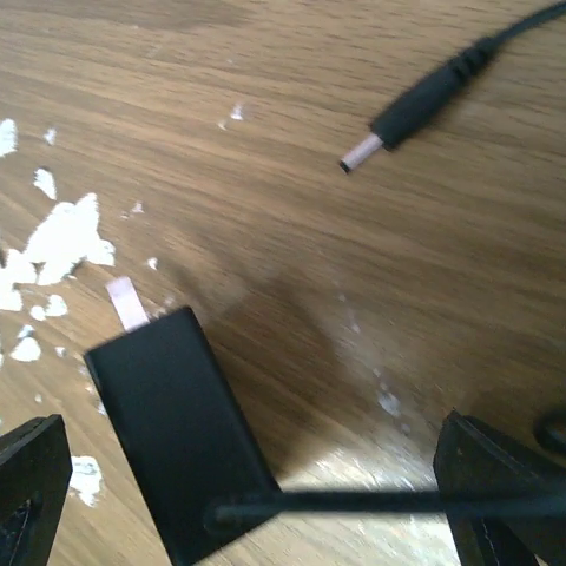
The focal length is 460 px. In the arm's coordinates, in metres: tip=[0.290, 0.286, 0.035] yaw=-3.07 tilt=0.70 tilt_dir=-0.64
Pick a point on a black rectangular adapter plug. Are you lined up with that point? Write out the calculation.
Black rectangular adapter plug: at (182, 430)
Where the gripper would land if it went straight down: (254, 443)
Error right in the image ≈ -0.013 m
Error up in the image ≈ 0.002 m
Image right, in the arm's axes = (cos(yaw), sin(yaw)) = (cos(-3.07), sin(-3.07)) = (-0.997, -0.072)
Image up, in the arm's axes = (-sin(yaw), cos(yaw)) = (0.072, -0.997)
Move = error right * image right + error up * image up = -0.013 * (-0.997, -0.072) + 0.002 * (0.072, -0.997) = (0.013, -0.001) m
Target = tip + move = (0.290, 0.286) + (0.013, -0.001) = (0.303, 0.285) m
Length of the move = sqrt(0.013^2 + (-0.001)^2) = 0.013 m
Lined up (within 0.02 m)? 0.013 < 0.02, so yes
